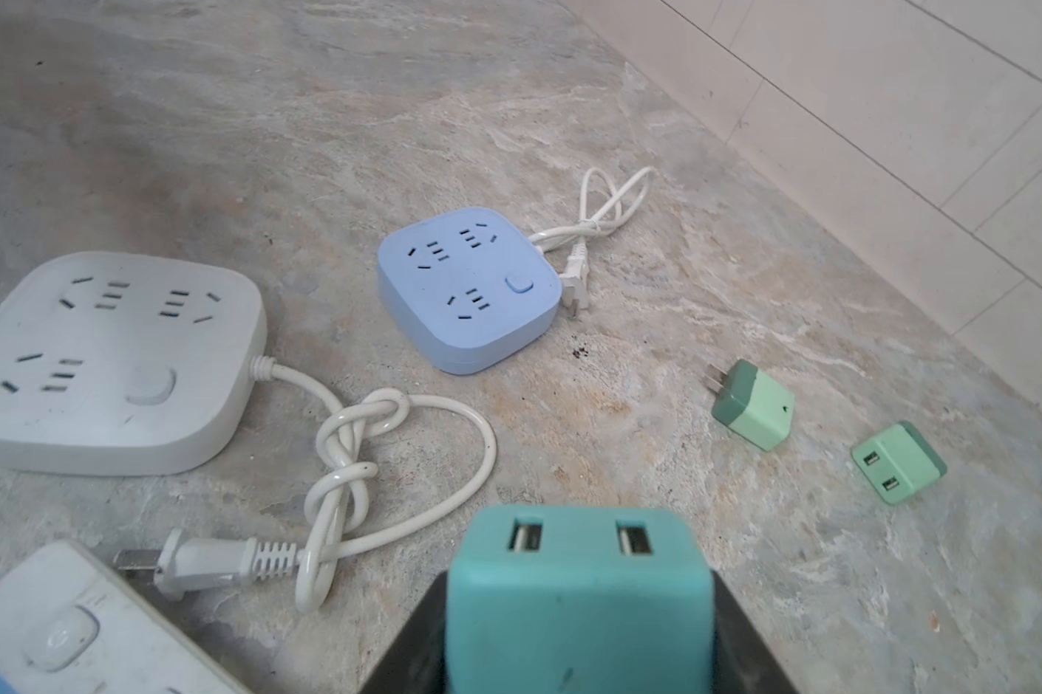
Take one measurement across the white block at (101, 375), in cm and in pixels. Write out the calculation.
Real size ≈ 10.4 cm
Edge pixels: (93, 475), (112, 251)
Apparent size = sqrt((112 - 93)^2 + (475 - 251)^2) = 225 px
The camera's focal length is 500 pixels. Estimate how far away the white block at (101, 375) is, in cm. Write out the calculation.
Depth = focal length * real size / apparent size = 500 * 10.4 / 225 = 23.1 cm
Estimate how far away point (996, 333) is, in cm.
50.9
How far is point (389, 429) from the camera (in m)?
0.258
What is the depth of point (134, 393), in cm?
20.8
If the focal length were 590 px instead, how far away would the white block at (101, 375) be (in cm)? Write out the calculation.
Depth = focal length * real size / apparent size = 590 * 10.4 / 225 = 27.3 cm
